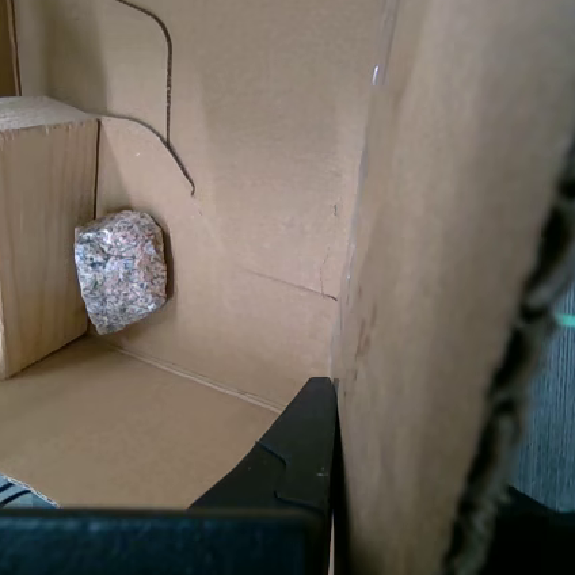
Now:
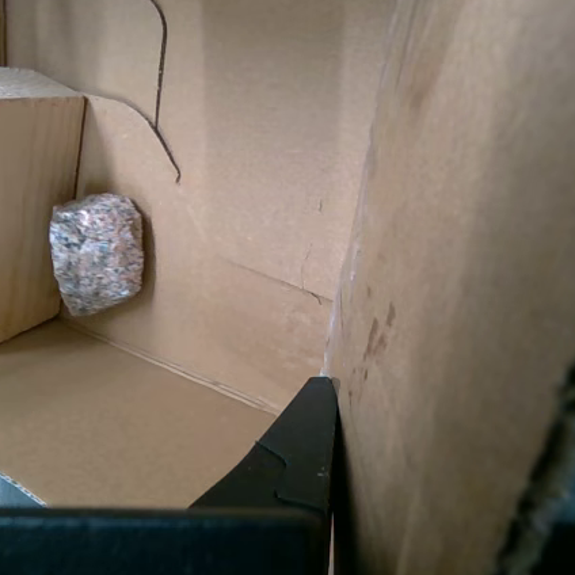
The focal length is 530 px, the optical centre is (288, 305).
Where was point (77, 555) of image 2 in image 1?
on the gripper
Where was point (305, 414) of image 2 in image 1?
on the gripper
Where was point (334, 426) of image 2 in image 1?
on the gripper
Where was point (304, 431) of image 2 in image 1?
on the gripper
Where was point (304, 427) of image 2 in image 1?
on the gripper
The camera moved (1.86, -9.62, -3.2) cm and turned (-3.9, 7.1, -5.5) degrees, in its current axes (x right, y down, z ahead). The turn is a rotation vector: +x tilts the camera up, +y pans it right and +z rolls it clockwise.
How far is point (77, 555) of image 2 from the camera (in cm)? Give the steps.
Same point in image 1: it moves with the camera, so can't triangulate
Depth by eye ≈ 3.5 cm
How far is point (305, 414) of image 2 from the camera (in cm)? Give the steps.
Same point in image 1: it moves with the camera, so can't triangulate
Depth by eye ≈ 8.6 cm
